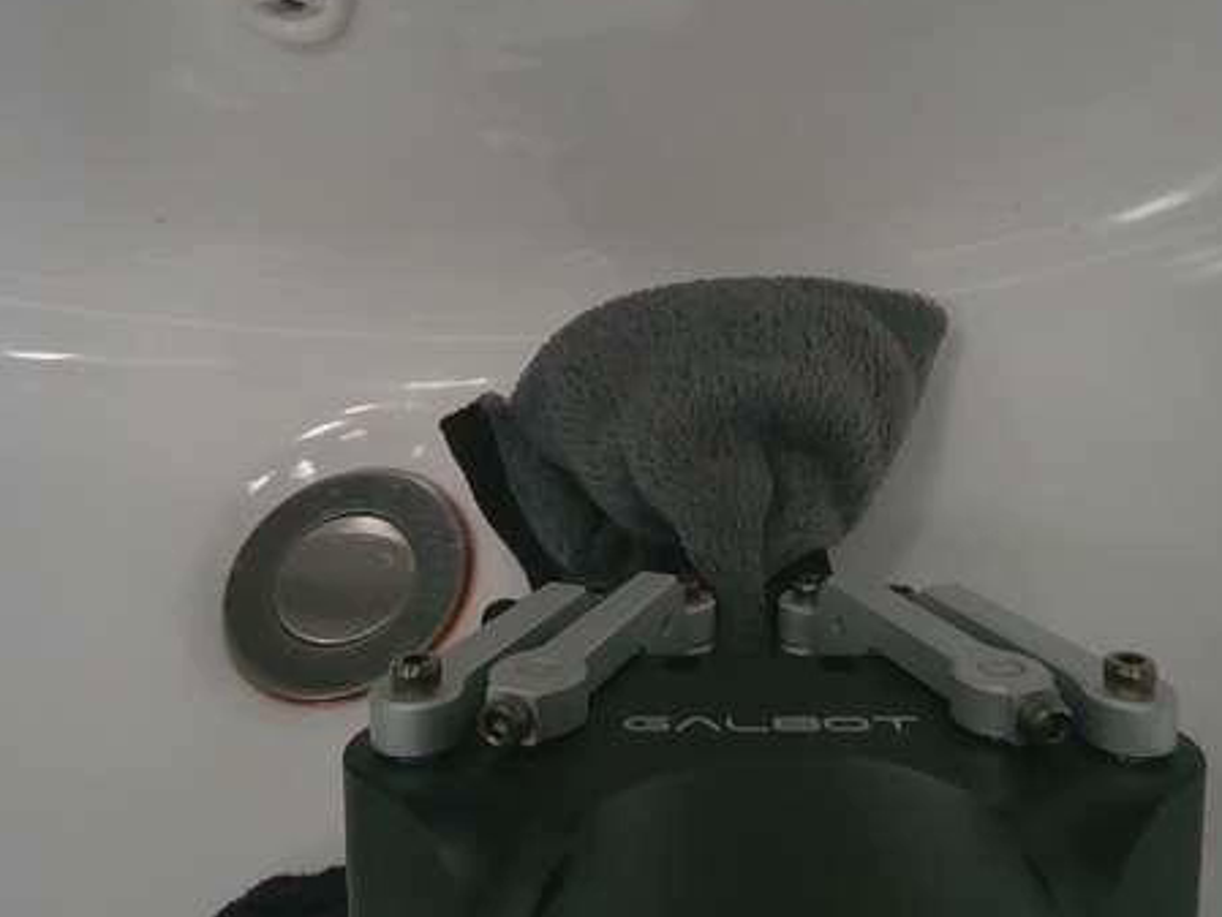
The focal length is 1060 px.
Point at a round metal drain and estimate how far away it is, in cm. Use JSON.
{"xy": [352, 575], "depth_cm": 25.4}
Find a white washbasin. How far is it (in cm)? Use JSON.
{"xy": [1103, 4], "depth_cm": 19.1}
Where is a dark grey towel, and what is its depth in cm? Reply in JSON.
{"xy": [708, 425], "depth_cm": 17.2}
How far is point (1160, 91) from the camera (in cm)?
19.5
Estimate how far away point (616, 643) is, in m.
0.14
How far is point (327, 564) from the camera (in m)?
0.26
